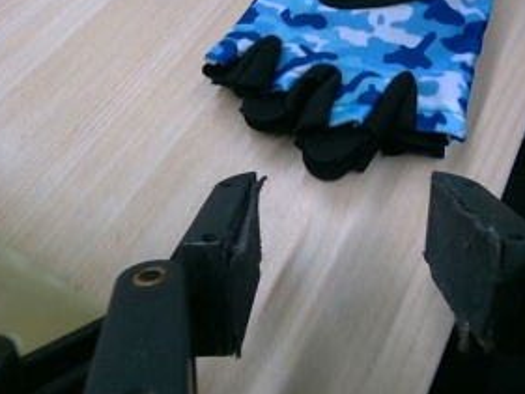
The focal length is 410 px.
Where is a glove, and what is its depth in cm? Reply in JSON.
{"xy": [346, 55], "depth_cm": 13.9}
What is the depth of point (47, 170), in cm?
14.6
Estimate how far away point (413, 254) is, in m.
0.123
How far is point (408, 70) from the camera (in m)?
0.133
